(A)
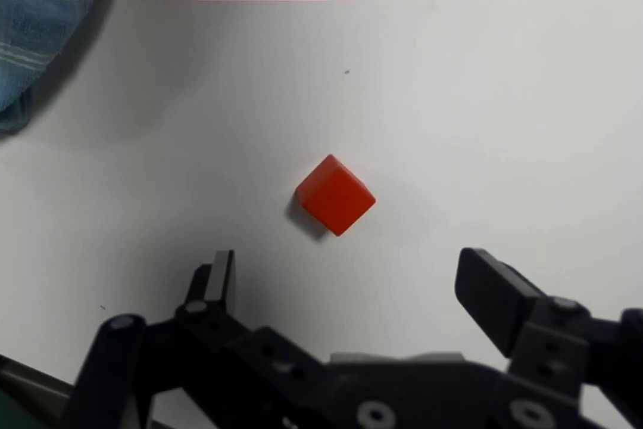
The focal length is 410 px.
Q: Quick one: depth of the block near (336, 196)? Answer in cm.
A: 36.6 cm.
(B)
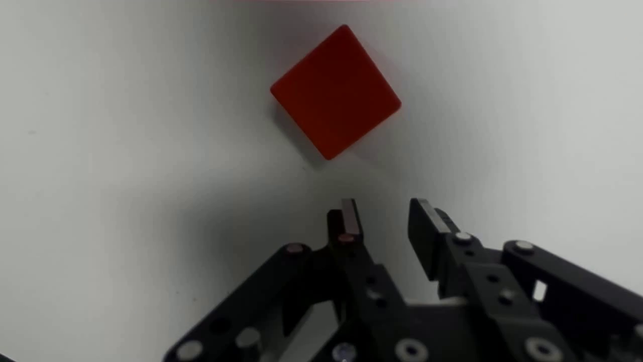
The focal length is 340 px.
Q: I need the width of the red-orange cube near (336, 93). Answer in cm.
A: 5.0 cm.
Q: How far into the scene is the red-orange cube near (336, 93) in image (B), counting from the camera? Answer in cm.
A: 17.4 cm.
